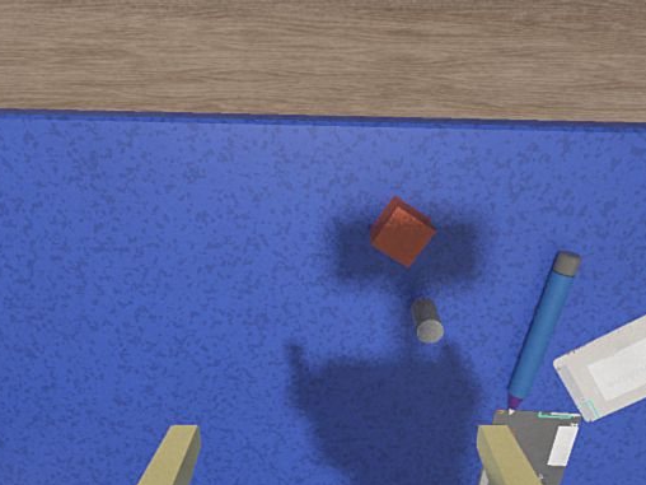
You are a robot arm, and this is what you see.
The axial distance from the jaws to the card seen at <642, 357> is 154 mm.
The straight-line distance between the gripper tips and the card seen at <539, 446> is 246 mm.
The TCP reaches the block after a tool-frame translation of 31 mm to the right, 11 mm up and 135 mm forward.
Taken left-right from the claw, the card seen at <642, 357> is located 179 mm to the right.
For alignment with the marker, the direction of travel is right.
